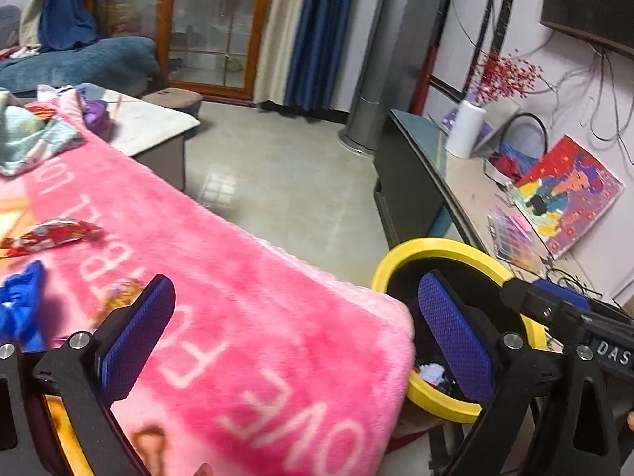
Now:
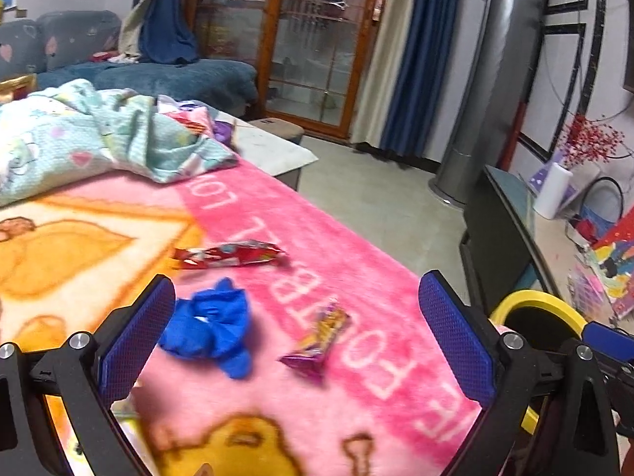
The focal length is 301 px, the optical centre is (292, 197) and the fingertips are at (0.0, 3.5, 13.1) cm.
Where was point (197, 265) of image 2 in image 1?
[19, 251]
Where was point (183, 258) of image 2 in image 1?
[9, 246]
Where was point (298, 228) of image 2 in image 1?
[121, 198]
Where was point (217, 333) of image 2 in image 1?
[16, 317]
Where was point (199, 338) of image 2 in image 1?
out of view
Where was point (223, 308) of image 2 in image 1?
[23, 291]
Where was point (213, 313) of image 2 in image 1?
[16, 297]
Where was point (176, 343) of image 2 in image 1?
out of view
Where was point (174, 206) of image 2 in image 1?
[18, 196]
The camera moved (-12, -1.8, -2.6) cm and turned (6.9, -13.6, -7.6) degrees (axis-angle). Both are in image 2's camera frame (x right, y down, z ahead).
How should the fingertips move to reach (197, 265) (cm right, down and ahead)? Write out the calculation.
In image 1: (19, 251)
Lens distortion: too large to triangulate
Depth ~ 26.2 cm
Right of the camera ~ -8.7 cm
Down from the camera ~ 6.2 cm
Offset = (right, down, depth) - fingertips = (-8.7, 6.2, 26.2) - (0.0, 3.5, 13.1) = (-8.7, 2.7, 13.1) cm
Is that point where the fingertips would close? no
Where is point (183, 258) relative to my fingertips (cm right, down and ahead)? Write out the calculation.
In image 1: (9, 246)
Lens distortion: too large to triangulate
Depth ~ 26.1 cm
Right of the camera ~ -10.0 cm
Down from the camera ~ 5.6 cm
Offset = (right, down, depth) - fingertips = (-10.0, 5.6, 26.1) - (0.0, 3.5, 13.1) = (-10.0, 2.1, 13.0) cm
Is that point where the fingertips would close? no
